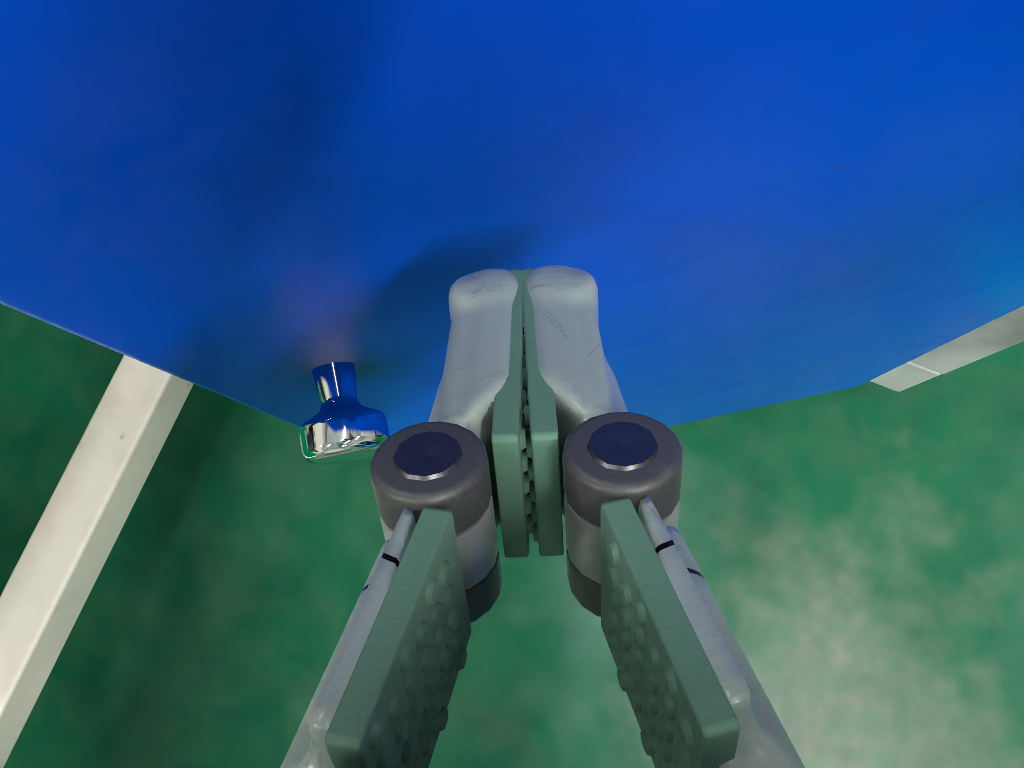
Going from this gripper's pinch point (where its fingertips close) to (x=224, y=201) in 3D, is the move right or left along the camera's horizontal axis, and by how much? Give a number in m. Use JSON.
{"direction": "left", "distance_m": 0.049}

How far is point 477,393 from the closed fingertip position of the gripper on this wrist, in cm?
2.6

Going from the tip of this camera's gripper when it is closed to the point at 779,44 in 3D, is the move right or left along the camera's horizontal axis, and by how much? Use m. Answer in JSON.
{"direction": "right", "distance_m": 0.037}

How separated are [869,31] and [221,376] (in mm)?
182

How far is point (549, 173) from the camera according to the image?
0.146 m

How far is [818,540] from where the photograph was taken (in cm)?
73.3

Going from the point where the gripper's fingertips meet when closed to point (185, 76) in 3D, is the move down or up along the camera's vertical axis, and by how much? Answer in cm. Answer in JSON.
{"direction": "up", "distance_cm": 3.5}

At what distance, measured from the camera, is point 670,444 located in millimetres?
101

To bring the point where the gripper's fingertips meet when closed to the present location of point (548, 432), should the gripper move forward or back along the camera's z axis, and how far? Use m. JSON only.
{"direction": "back", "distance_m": 0.031}

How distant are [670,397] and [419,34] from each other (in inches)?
15.34

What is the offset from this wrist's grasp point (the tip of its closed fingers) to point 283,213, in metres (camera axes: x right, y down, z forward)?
(-0.042, -0.027, 0.004)

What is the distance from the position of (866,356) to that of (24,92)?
463mm

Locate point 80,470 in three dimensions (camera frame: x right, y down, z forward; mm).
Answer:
(-305, 61, 576)

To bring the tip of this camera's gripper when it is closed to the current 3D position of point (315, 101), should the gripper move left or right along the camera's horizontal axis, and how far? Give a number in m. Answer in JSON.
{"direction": "left", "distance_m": 0.029}

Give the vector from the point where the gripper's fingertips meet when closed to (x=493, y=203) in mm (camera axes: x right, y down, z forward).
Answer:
(-6, -32, 18)

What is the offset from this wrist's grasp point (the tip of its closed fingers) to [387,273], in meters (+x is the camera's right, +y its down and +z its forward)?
(-0.030, -0.022, 0.042)

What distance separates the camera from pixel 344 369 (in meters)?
0.243

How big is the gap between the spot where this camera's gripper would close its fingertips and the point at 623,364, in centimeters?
21.0

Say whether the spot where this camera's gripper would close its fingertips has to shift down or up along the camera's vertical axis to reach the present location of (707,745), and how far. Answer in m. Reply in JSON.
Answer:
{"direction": "down", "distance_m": 0.035}

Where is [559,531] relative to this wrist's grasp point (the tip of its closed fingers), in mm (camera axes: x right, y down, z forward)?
(4, 23, -20)
